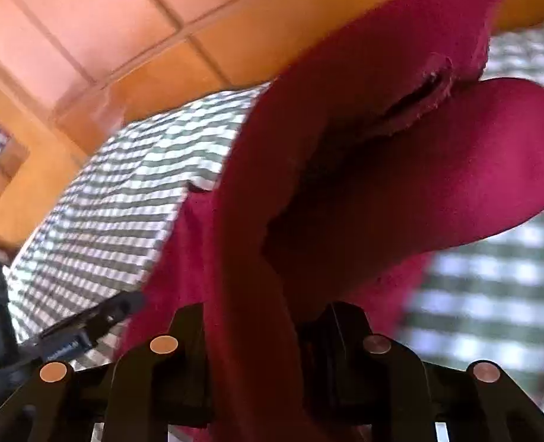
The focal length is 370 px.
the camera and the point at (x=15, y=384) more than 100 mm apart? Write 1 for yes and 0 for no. 1
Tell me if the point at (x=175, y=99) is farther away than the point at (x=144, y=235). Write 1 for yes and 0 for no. 1
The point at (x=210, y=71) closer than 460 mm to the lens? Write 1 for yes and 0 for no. 0
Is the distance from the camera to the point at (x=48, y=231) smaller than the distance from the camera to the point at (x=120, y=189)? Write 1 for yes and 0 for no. 0
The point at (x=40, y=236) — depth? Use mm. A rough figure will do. ~729 mm
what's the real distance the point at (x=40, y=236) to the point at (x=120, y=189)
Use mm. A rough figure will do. ~305 mm
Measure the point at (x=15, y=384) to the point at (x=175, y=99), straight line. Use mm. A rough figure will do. ~691 mm
